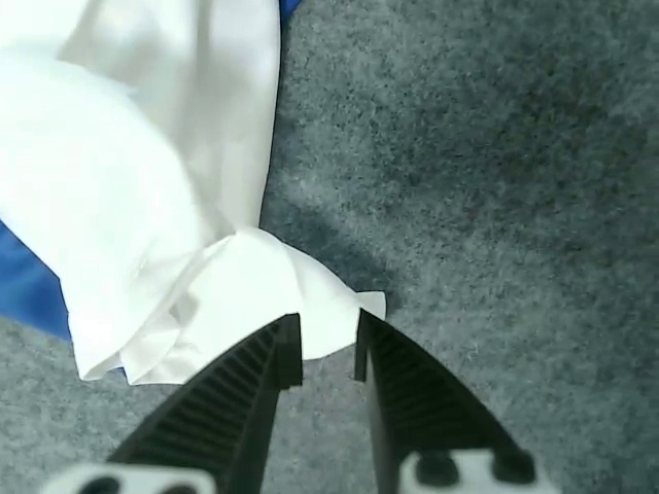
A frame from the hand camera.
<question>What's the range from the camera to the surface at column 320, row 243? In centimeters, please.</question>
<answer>Roughly 18.9 centimeters from the viewpoint.</answer>
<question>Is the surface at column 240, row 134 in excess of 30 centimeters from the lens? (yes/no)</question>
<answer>no</answer>
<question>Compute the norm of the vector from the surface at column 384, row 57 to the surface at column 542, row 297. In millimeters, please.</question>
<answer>It comes to 116 millimeters.</answer>
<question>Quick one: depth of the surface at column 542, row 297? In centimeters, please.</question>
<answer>Estimated at 19.5 centimeters.</answer>
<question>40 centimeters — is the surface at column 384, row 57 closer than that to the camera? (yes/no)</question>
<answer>yes</answer>
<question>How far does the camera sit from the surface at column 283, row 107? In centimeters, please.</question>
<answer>I'd say 17.4 centimeters.</answer>
